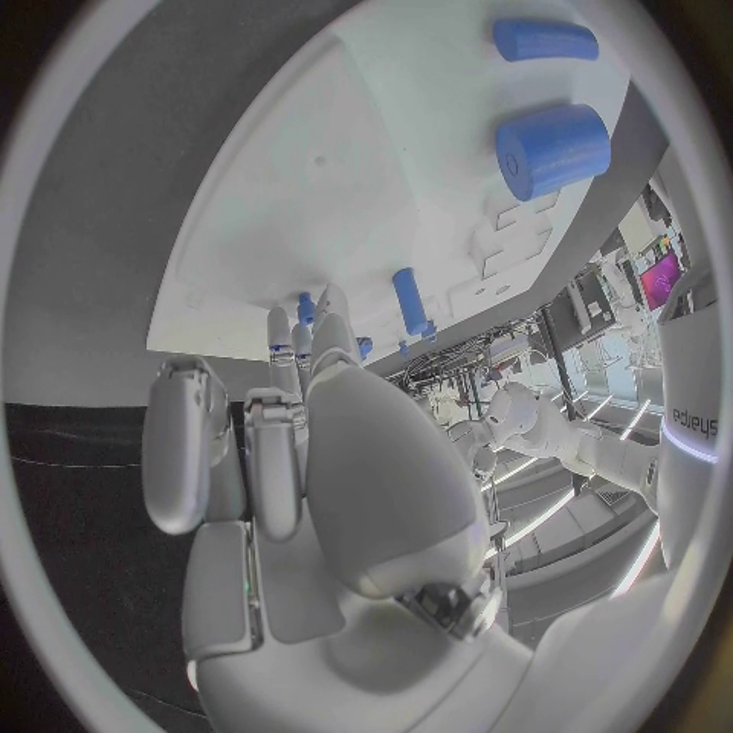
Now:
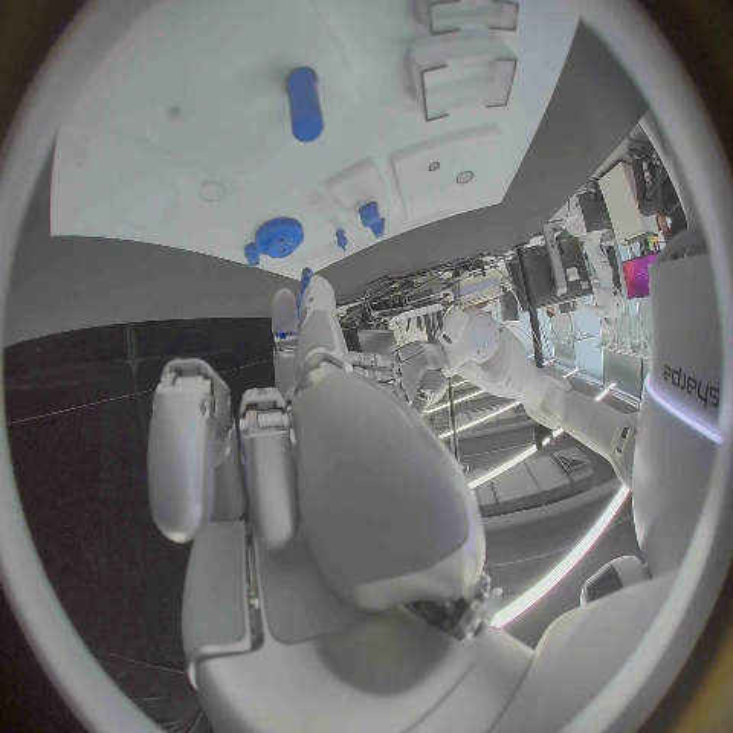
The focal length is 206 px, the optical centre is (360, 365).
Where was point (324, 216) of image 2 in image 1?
[389, 332]
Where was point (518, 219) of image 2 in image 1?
[542, 292]
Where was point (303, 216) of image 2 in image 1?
[374, 334]
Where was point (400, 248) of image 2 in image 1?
[442, 336]
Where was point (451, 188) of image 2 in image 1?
[490, 297]
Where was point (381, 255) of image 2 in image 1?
[425, 344]
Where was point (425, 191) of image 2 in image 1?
[470, 304]
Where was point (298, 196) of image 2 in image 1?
[374, 324]
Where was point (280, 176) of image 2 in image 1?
[365, 316]
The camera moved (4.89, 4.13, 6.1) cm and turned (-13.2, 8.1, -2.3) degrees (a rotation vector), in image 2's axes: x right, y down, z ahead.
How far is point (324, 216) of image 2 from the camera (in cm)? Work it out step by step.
In image 1: (389, 332)
Lens distortion: too large to triangulate
Depth ≈ 22.7 cm
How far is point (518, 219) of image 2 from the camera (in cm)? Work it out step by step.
In image 1: (542, 292)
Lens distortion: too large to triangulate
Depth ≈ 32.1 cm
